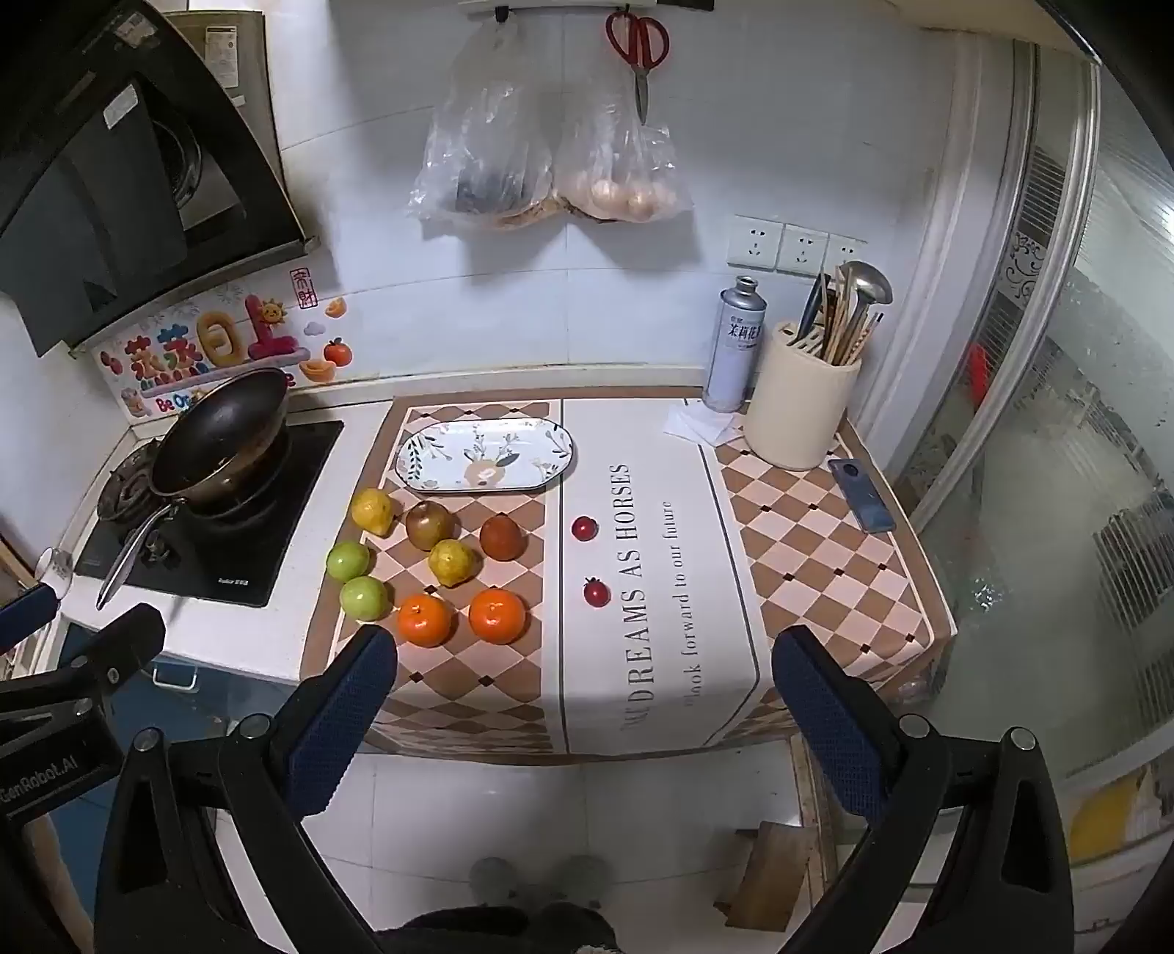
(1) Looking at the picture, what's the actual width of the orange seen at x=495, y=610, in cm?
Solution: 6.6 centimetres
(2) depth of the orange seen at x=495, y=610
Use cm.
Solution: 48.2 centimetres
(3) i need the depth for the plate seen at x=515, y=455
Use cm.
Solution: 69.6 centimetres
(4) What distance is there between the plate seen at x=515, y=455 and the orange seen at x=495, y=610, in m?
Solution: 0.286 metres
